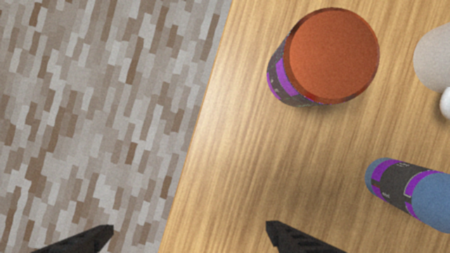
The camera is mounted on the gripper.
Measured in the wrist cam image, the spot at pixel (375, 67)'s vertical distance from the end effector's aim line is 8.9 centimeters up.
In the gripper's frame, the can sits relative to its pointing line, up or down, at 9.5 centimeters up.
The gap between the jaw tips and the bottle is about 20.8 centimeters.
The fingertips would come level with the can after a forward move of 8.3 centimeters.
